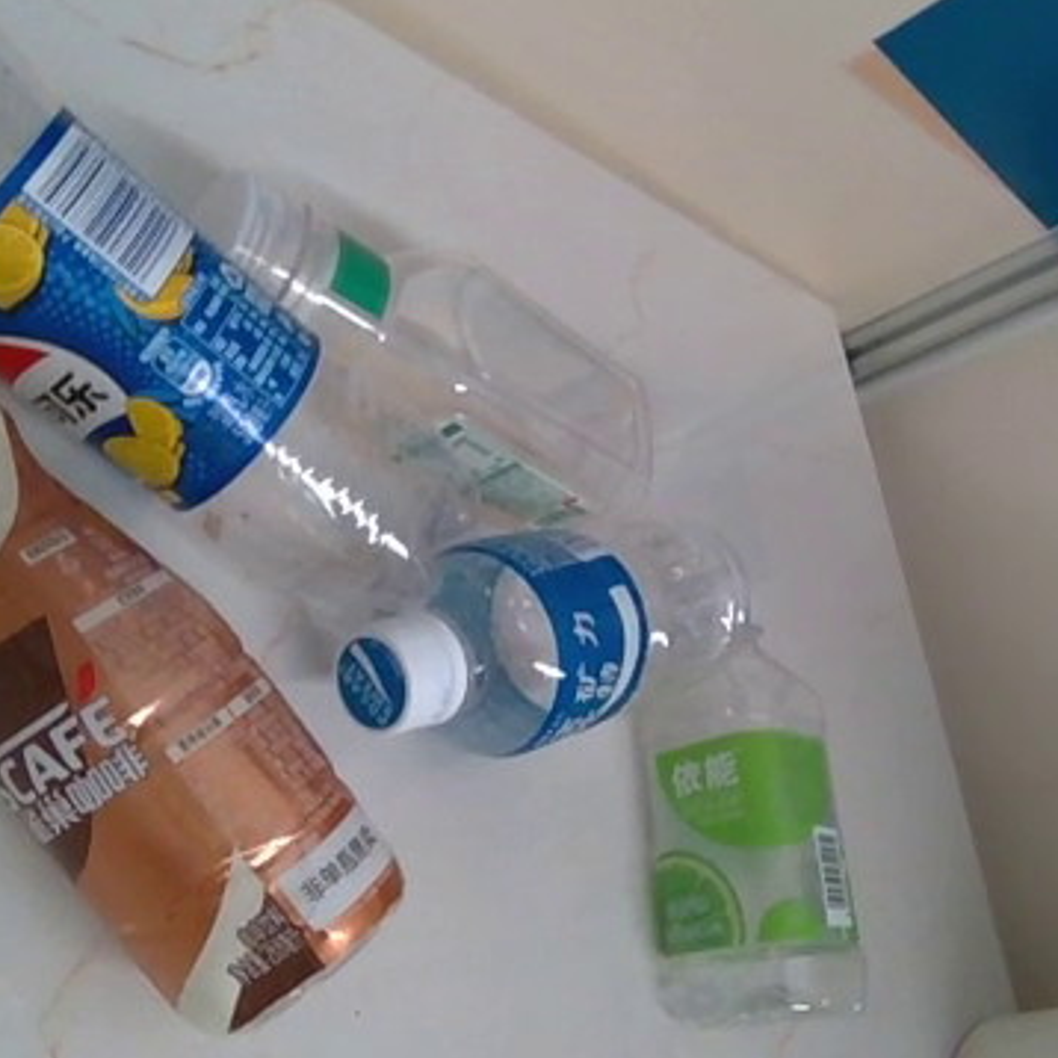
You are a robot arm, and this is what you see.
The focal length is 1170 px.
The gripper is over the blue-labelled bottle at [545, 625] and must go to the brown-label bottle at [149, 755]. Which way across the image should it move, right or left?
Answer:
Left.
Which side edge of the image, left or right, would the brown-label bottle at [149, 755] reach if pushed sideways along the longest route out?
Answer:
Right.
